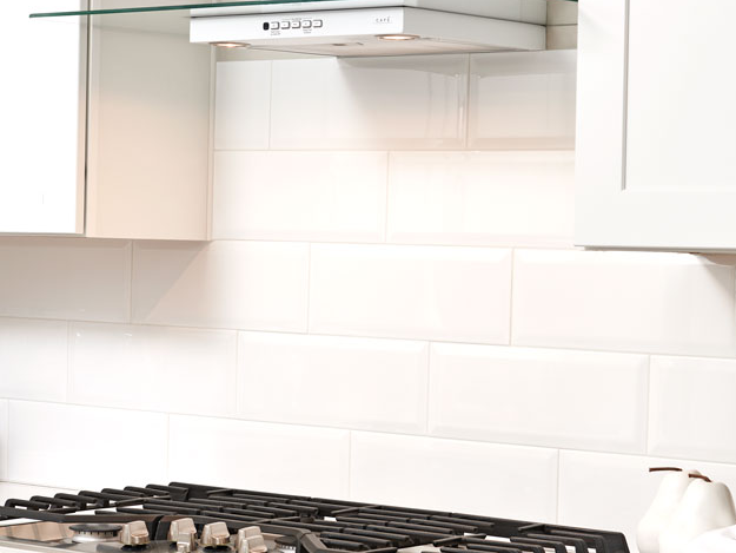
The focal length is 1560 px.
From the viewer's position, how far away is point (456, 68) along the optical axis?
281 centimetres

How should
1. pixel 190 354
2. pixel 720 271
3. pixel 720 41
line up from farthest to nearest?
1. pixel 190 354
2. pixel 720 271
3. pixel 720 41

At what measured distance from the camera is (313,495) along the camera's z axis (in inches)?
117

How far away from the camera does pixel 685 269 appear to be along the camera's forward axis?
2.58 metres

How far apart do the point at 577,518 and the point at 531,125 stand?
68 cm

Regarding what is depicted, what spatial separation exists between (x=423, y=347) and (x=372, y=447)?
0.22m

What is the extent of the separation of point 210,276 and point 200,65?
41cm

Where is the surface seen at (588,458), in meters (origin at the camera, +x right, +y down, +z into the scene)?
(0.38, 0.31, 2.66)

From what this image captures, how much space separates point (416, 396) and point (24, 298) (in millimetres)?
971

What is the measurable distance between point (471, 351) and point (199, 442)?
0.64 meters

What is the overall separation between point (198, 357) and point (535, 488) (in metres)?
0.77

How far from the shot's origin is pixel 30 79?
2863 mm

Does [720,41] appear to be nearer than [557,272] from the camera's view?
Yes

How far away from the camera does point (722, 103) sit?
2.16m

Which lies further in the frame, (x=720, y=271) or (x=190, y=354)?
(x=190, y=354)

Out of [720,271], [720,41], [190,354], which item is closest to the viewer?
[720,41]

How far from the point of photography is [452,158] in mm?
2812

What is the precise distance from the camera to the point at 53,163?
9.34ft

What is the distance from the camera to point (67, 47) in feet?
9.25

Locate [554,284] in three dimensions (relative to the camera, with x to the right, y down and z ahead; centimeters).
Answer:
(32, 1, 270)

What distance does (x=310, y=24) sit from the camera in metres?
2.49

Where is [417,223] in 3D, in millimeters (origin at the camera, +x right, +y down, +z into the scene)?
(90, -97, 2849)

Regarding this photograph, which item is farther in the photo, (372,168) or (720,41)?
(372,168)
